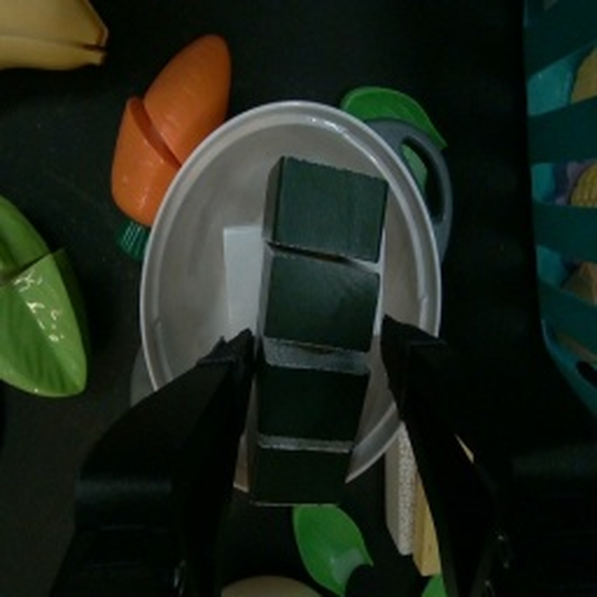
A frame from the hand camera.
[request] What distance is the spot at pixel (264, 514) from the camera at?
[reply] roughly 21.8 cm
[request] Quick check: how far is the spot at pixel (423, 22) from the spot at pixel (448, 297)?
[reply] roughly 11.4 cm
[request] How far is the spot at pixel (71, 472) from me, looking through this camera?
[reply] roughly 19.4 cm
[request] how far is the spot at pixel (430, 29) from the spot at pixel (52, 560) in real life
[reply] roughly 29.9 cm
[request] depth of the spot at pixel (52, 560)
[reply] roughly 19.9 cm
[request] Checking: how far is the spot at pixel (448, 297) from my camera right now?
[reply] roughly 21.4 cm
